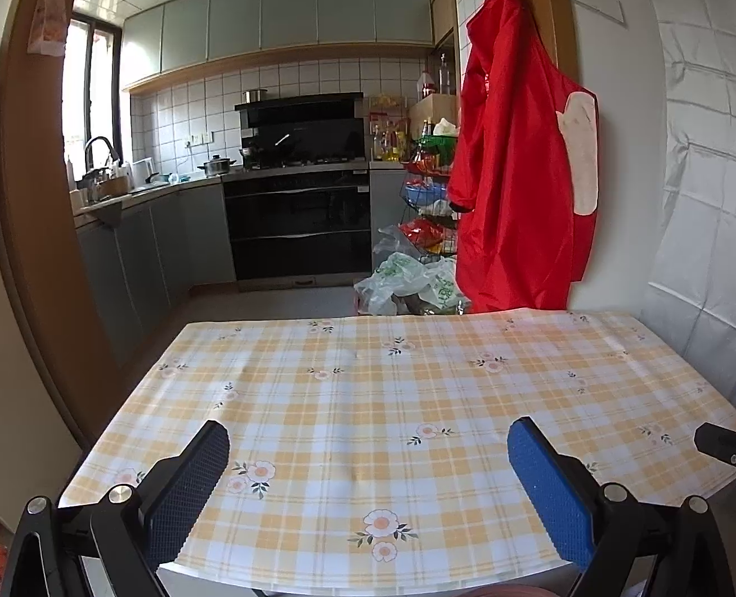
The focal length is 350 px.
Is pixel x=352, y=564 in excess of 0.6 metres from the lens?
Options: Yes | No
No
how much deeper in the frame is pixel x=394, y=113 than pixel x=373, y=466
Options: 1.19 metres | 0.50 metres | 0.77 metres | 1.84 metres
1.84 metres
What's the camera depth reading for pixel x=555, y=76?
Options: 0.57 metres | 1.25 metres | 1.86 metres | 0.84 metres
0.57 metres
Would you say pixel x=386, y=210 lies more than 3 metres from where the camera is?
Options: No | Yes
No
I'd like to know the distance between pixel x=394, y=113 and pixel x=386, y=210.
Options: 0.84 metres | 8.23 metres | 3.85 metres | 1.80 metres
0.84 metres
How far do you reckon pixel x=373, y=466 is from pixel x=352, y=564?
Options: 0.24 metres | 0.39 metres | 0.14 metres
0.14 metres
If I'm looking through this camera, how far away is pixel x=167, y=154?
Options: 1.22 metres | 4.34 metres | 2.30 metres
2.30 metres
Tell me how far into the scene pixel x=388, y=216 sits, measured from the camera.
Options: 2.07 metres | 1.41 metres
2.07 metres
